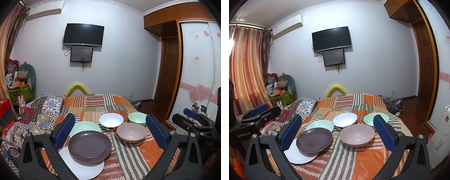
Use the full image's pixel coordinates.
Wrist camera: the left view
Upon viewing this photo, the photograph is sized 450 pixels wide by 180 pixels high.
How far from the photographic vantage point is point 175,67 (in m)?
1.604

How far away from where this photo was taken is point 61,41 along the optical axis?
1186mm

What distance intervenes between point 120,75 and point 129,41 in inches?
32.43

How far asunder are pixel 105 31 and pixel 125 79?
114.4 centimetres

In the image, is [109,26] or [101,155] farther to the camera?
[109,26]

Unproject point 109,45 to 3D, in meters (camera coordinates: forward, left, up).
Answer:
(1.545, 0.026, 0.869)

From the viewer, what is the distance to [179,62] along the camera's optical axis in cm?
100.7

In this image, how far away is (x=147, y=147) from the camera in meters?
0.307

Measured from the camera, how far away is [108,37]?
1.477 m

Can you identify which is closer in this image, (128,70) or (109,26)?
(109,26)

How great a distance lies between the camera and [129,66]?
6.041 ft

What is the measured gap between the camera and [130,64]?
1839 millimetres

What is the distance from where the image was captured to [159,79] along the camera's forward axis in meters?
2.140

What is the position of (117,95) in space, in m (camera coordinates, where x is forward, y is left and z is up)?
(1.013, -0.075, -0.075)

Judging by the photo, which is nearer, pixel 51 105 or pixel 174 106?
pixel 51 105

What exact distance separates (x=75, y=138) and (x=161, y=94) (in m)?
2.353

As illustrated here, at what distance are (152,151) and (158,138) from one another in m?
0.340
